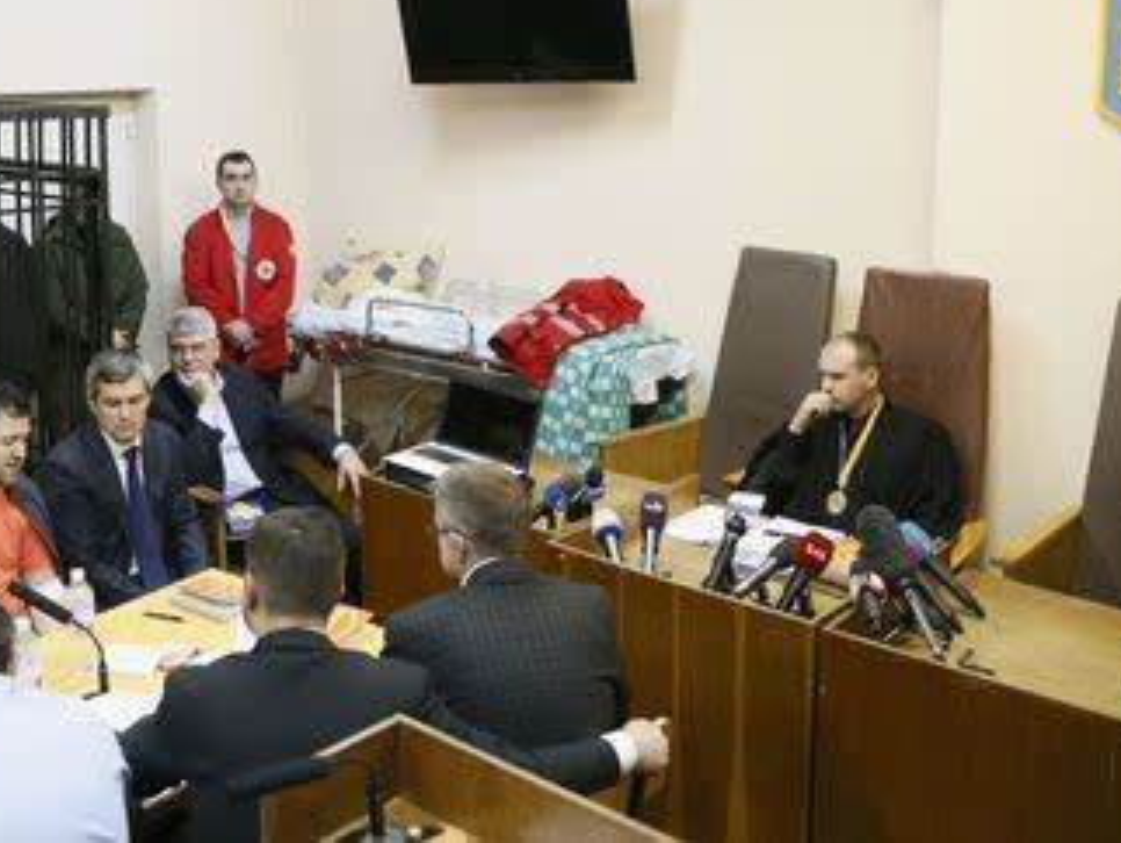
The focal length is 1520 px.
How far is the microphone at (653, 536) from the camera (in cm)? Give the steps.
Edge pixels: (656, 491), (649, 572)
Physical size across the line of sight ≈ 19.8 cm
Size in pixels = √((656 - 649)² + (572 - 491)²) = 81 px
Depth = focal length · physical size / size in pixels = 1520 · 19.8 / 81 = 371.6 cm
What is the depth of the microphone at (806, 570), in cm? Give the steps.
Edge pixels: (817, 530), (788, 612)
Physical size across the line of sight ≈ 19.3 cm
Size in pixels = √((817 - 788)² + (612 - 530)²) = 87 px
Depth = focal length · physical size / size in pixels = 1520 · 19.3 / 87 = 337.2 cm
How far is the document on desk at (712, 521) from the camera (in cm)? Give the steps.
Edge pixels: (666, 527), (767, 519)
Physical size across the line of sight ≈ 27.1 cm
Size in pixels = √((767 - 666)² + (527 - 519)²) = 101 px
Depth = focal length · physical size / size in pixels = 1520 · 27.1 / 101 = 407.8 cm
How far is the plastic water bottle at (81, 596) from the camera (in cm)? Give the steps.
Edge pixels: (77, 567), (81, 623)
Physical size across the line of sight ≈ 12.3 cm
Size in pixels = √((81 - 77)² + (623 - 567)²) = 56 px
Depth = focal length · physical size / size in pixels = 1520 · 12.3 / 56 = 333.9 cm
